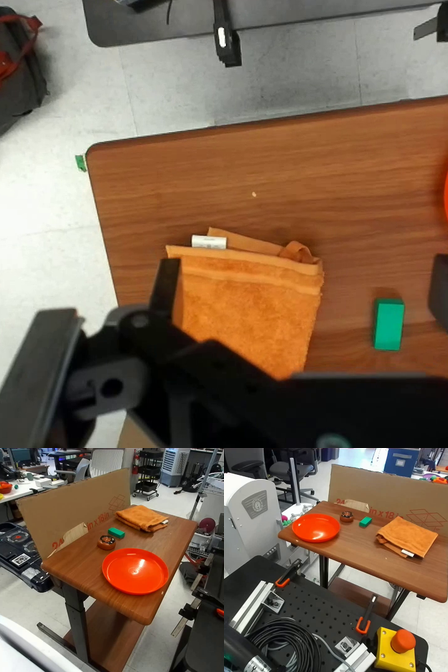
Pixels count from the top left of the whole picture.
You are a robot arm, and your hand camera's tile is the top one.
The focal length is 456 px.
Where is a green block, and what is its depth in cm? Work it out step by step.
Location: (388, 324)
Edges: (372, 323), (403, 325)
Size in pixels = √((403 - 372)² + (325 - 323)²) = 31 px
True size ≈ 3.5 cm
Depth = focal length · true size / size in pixels = 456 · 3.5 / 31 = 51.5 cm
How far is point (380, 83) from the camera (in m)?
1.153
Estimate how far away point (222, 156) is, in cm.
51.1
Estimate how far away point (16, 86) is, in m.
1.166
